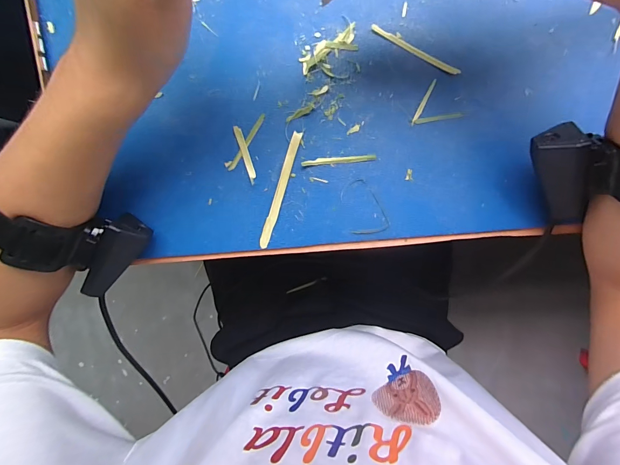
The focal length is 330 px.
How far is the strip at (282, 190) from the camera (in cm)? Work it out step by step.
Endpoints: (298, 132), (262, 249)
Actual size ≈ 10.6 cm
Size in the image = √((298 - 262)² + (249 - 132)²) = 122 px
Depth = focal length · actual size / size in the image = 330 · 10.6 / 122 = 28.7 cm
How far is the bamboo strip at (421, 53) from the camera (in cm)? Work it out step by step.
Endpoints: (370, 26), (458, 74)
Actual size ≈ 8.2 cm
Size in the image = √((458 - 370)² + (74 - 26)²) = 100 px
Depth = focal length · actual size / size in the image = 330 · 8.2 / 100 = 27.1 cm
